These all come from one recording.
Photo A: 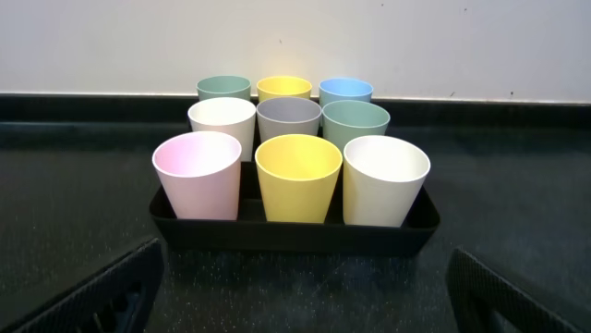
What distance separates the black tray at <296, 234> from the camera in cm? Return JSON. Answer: {"answer_cm": 26.4}
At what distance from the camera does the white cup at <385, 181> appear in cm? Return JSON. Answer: {"answer_cm": 23.4}
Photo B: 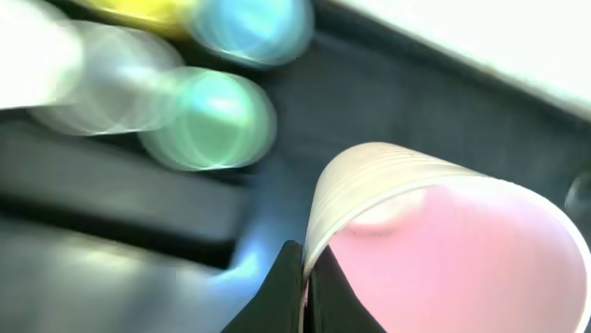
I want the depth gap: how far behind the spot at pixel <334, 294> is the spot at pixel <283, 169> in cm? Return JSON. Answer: {"answer_cm": 25.9}
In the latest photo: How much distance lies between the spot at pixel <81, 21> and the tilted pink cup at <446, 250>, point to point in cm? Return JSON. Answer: {"answer_cm": 32.6}
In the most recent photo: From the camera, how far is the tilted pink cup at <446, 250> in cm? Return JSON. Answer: {"answer_cm": 14.3}
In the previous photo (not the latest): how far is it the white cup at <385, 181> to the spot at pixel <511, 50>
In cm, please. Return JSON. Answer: {"answer_cm": 39.8}
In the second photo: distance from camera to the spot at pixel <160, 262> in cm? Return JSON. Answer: {"answer_cm": 30.3}
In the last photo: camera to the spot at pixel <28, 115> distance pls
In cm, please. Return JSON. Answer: {"answer_cm": 26.1}
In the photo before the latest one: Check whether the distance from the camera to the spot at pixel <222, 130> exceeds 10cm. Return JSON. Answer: {"answer": true}
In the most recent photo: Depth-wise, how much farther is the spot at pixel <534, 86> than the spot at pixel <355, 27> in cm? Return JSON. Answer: {"answer_cm": 4.7}
